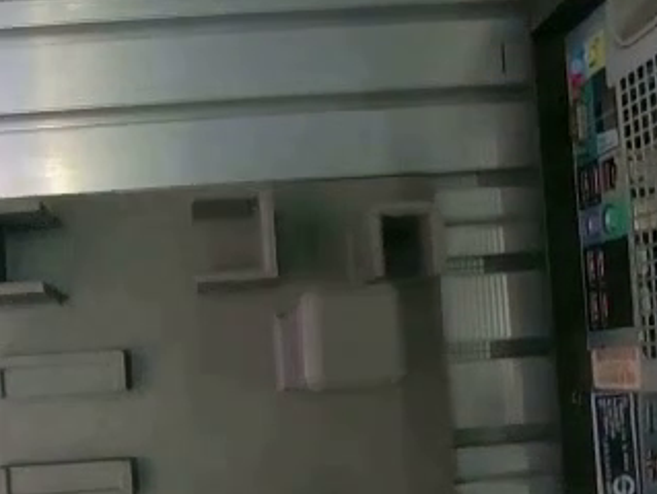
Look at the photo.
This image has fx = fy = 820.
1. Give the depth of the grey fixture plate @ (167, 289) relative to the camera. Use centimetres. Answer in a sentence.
The picture puts the grey fixture plate @ (167, 289) at a depth of 35.5 centimetres.
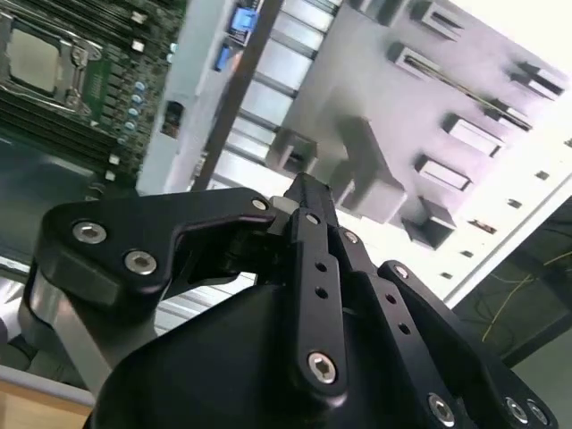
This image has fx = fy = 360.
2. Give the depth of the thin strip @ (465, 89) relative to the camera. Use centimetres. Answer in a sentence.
The picture puts the thin strip @ (465, 89) at a depth of 32.0 centimetres.
